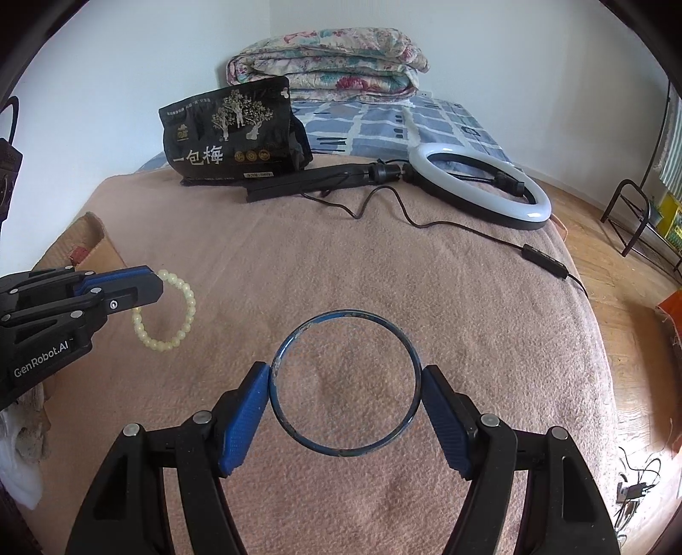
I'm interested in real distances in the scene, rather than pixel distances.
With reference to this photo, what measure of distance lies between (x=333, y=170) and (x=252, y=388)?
0.975 feet

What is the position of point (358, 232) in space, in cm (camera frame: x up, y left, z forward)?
(6.7, -1.6, 27.3)

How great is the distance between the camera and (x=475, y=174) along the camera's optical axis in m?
0.394

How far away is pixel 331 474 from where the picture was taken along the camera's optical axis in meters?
0.136

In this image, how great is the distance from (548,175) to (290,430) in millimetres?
1847

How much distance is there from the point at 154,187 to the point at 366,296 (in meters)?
0.460

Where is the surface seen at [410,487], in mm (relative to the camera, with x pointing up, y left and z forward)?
(-120, -42, 129)

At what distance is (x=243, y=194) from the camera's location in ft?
1.073

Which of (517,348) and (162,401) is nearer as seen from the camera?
(162,401)

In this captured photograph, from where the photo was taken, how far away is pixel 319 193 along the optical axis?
1.054 feet

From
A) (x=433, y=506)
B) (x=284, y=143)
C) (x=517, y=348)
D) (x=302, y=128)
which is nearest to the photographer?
(x=433, y=506)

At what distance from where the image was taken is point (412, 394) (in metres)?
0.168

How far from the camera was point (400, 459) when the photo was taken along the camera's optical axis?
141mm

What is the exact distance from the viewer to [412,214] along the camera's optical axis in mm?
295

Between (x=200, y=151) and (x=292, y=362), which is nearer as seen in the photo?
(x=292, y=362)

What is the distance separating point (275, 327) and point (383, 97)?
94.2 centimetres

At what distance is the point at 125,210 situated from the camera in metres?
0.337
